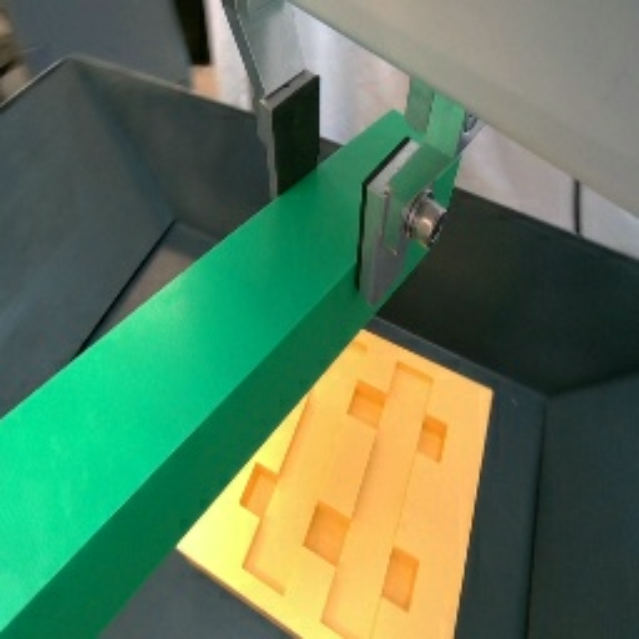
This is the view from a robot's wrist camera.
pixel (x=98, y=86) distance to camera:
53 cm
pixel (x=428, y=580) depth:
32 cm
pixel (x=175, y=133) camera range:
51 cm
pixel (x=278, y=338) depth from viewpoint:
11 cm
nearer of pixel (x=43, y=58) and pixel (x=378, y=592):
Pixel (x=378, y=592)
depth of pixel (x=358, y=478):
36 cm
